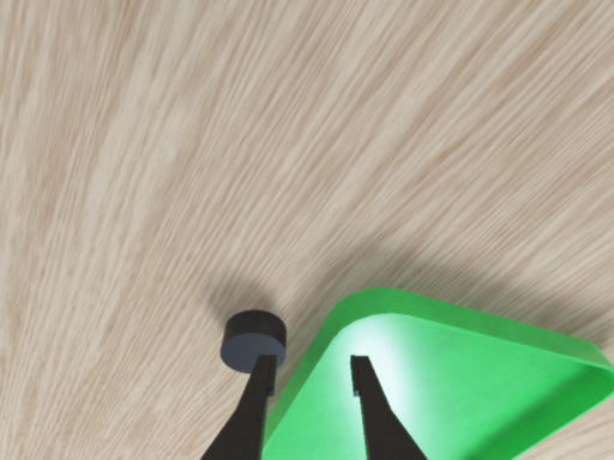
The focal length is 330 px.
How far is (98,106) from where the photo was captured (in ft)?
0.443

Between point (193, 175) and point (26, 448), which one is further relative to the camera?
point (26, 448)

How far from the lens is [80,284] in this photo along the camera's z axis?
18.8 cm

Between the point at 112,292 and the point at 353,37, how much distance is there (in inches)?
7.31

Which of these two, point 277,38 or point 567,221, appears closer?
point 277,38

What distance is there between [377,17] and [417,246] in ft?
0.370

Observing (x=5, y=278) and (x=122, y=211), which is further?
(x=5, y=278)

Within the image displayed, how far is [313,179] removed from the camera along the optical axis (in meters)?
0.157

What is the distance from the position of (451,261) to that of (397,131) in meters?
0.087

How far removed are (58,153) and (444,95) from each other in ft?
0.562

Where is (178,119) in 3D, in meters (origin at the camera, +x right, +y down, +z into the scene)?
(-0.055, -0.047, 0.139)

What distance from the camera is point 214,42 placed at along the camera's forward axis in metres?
0.124

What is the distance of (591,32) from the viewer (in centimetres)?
12.7

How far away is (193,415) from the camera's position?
269mm

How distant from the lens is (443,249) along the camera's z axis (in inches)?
7.22

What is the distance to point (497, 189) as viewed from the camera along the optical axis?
0.164 meters

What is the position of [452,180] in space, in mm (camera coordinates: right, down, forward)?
(72, -24, 160)
